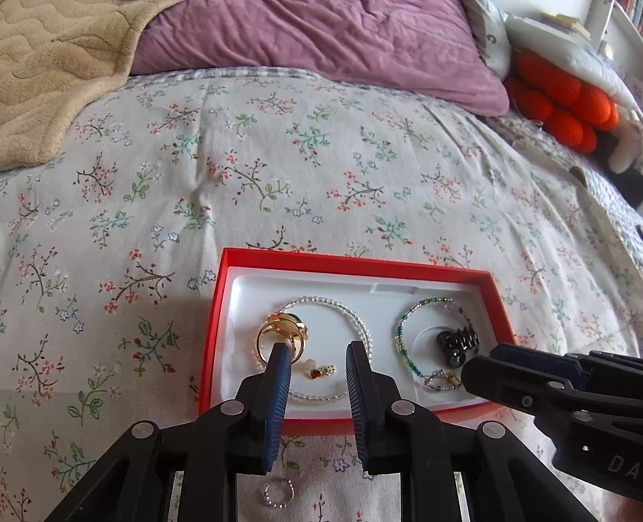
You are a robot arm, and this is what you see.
Locate the floral bedspread with one point. If it isn't there, say unknown. <281, 181>
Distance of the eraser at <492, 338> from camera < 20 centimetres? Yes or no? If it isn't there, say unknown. unknown
